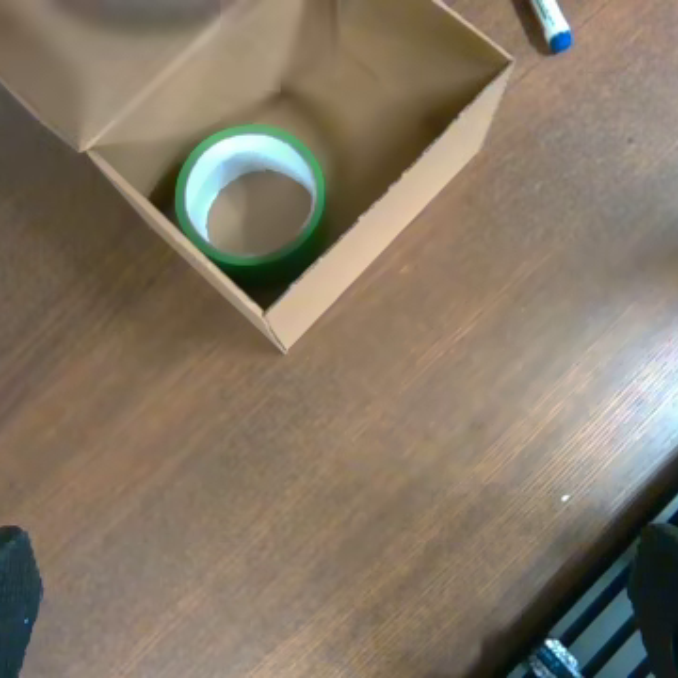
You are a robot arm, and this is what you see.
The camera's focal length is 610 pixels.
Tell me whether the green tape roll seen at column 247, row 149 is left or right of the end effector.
Left.
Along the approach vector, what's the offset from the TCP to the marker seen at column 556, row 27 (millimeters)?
399mm.
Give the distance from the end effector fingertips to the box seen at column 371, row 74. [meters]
0.400m.
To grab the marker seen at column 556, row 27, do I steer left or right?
Right.
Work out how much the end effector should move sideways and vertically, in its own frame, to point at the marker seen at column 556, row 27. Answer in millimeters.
147mm right / 82mm up.
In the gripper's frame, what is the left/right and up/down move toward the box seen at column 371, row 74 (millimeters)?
21mm right / 51mm up.
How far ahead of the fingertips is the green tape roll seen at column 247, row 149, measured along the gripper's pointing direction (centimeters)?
32.7cm.
